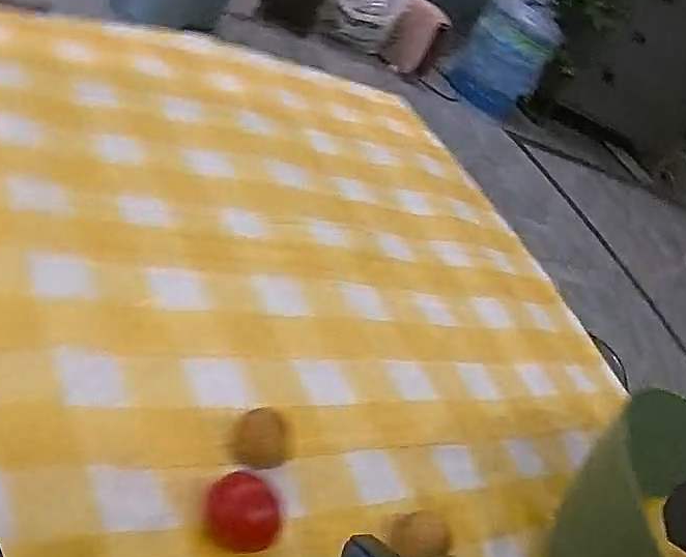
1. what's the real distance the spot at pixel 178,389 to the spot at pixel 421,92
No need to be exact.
2097 millimeters.
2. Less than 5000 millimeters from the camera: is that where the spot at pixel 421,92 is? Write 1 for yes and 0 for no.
1
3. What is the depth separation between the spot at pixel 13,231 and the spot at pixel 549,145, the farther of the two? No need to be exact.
2410 millimeters.
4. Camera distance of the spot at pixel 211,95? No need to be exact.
536 millimeters.
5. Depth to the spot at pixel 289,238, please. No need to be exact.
451 millimeters.
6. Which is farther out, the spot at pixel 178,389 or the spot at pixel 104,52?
The spot at pixel 104,52.
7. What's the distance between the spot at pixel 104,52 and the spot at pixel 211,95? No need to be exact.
82 millimeters.
